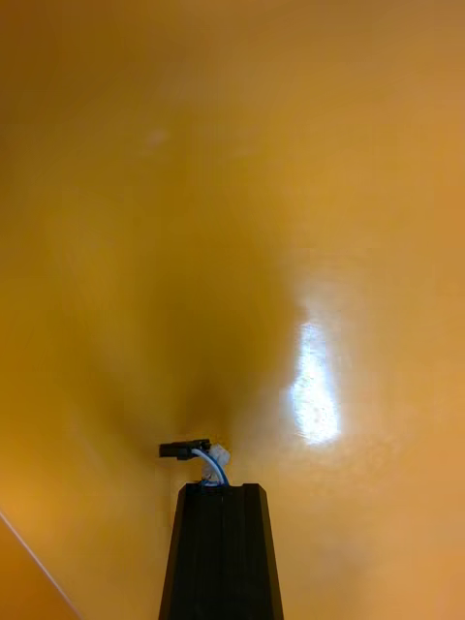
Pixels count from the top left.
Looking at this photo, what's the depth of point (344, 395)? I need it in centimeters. 11.4
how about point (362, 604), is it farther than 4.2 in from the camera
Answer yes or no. yes
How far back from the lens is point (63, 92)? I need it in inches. 3.1
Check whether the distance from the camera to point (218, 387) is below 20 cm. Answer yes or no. yes
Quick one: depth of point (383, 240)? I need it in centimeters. 9.9
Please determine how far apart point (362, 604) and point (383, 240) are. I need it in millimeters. 146
